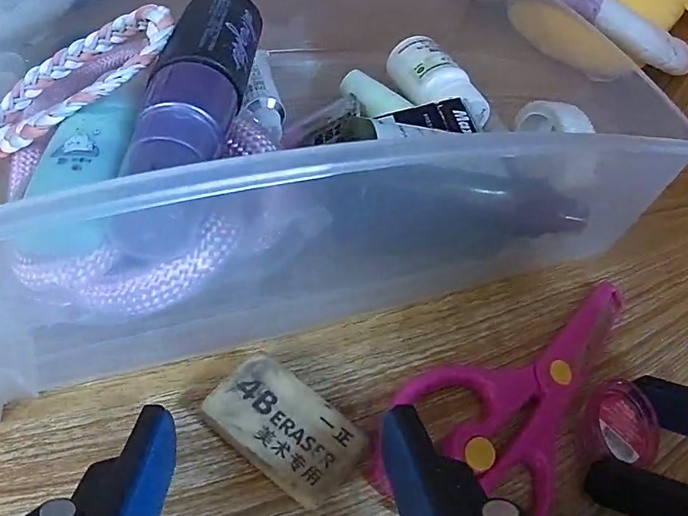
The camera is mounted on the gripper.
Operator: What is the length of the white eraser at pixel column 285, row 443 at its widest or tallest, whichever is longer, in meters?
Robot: Roughly 0.042 m.
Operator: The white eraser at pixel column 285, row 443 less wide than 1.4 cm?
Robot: No.
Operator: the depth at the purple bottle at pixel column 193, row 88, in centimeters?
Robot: Roughly 10.6 cm.
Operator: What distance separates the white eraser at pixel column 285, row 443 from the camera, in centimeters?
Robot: Roughly 12.3 cm.
